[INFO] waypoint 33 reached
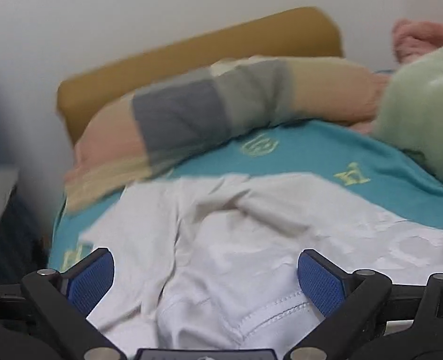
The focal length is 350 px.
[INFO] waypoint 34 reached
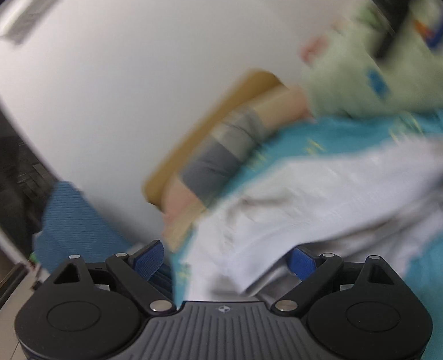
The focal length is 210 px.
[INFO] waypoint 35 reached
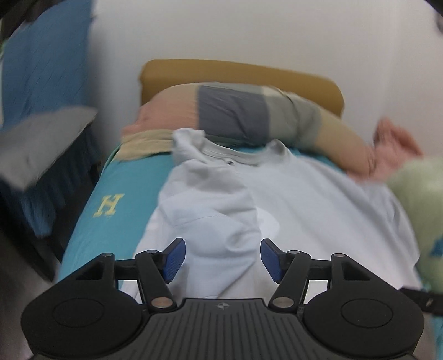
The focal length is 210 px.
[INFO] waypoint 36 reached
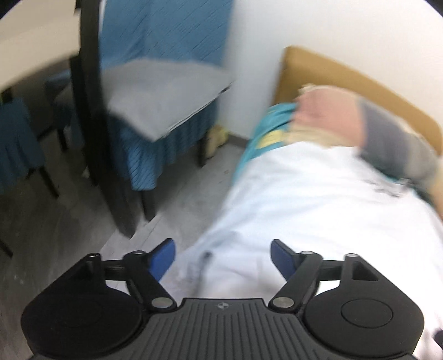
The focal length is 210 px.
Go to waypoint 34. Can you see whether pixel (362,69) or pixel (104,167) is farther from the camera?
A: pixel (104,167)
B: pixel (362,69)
A
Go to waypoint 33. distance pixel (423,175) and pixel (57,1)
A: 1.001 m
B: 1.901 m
A
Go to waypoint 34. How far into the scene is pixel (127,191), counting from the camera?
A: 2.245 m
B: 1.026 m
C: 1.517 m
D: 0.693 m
B
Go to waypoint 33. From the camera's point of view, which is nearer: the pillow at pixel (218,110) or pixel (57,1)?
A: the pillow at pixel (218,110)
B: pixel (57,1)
A
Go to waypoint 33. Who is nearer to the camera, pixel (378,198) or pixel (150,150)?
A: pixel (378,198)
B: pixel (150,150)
A
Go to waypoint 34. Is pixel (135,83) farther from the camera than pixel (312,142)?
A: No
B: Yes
B
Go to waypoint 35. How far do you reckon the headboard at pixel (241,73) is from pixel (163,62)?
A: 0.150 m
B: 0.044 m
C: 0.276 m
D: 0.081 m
C
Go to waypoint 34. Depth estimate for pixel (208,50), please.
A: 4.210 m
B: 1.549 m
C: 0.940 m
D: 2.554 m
C
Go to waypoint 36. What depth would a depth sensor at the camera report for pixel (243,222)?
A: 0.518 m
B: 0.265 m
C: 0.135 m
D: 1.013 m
B
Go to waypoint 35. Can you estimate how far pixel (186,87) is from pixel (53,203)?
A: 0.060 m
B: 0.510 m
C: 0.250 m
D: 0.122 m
B
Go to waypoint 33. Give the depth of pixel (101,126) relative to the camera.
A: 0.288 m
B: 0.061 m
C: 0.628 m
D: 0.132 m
C
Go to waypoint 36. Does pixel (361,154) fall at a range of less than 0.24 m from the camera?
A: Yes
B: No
B
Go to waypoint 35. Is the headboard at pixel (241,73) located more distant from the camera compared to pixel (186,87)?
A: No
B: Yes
B
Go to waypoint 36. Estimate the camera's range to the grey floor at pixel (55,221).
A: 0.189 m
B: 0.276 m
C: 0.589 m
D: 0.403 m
C
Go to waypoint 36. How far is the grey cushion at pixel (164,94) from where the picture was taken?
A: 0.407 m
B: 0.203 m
A
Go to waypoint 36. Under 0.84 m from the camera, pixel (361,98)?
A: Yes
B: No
A
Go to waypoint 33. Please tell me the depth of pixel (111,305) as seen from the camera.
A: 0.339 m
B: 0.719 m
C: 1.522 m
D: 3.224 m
A
